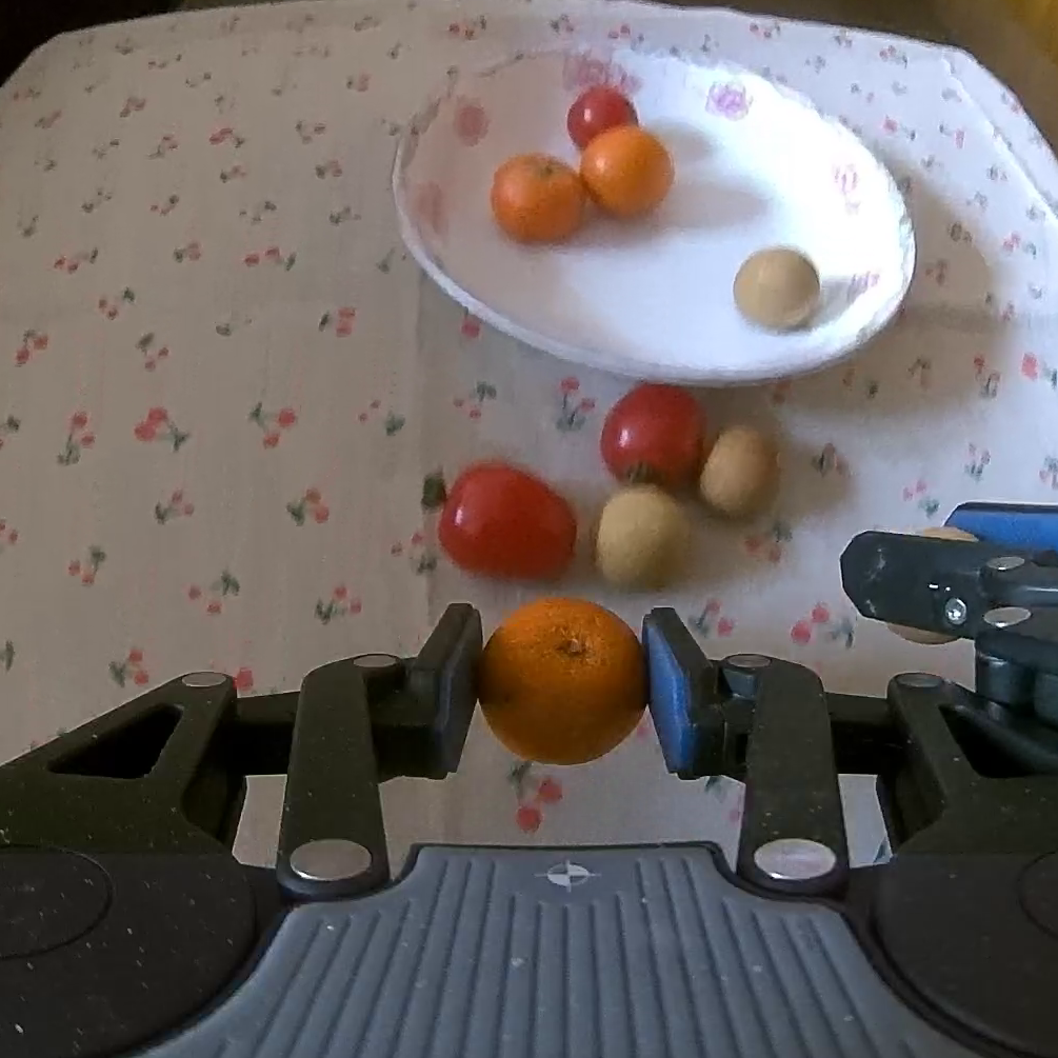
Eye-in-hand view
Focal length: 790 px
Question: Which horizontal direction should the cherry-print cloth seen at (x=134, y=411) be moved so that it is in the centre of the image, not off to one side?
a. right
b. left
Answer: a

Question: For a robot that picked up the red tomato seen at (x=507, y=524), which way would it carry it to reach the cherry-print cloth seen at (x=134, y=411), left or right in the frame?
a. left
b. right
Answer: a

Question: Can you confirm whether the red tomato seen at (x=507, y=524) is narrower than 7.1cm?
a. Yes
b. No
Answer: a

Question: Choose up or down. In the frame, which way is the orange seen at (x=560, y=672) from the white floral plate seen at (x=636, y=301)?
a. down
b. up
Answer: a

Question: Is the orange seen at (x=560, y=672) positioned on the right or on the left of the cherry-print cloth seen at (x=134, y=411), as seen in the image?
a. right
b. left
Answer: a

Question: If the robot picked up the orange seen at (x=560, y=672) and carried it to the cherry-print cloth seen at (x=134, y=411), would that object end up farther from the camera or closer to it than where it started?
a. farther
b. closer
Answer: a

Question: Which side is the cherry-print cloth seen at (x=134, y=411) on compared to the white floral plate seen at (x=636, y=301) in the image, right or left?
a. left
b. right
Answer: a

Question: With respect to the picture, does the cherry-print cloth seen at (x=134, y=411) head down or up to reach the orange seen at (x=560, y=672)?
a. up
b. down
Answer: b

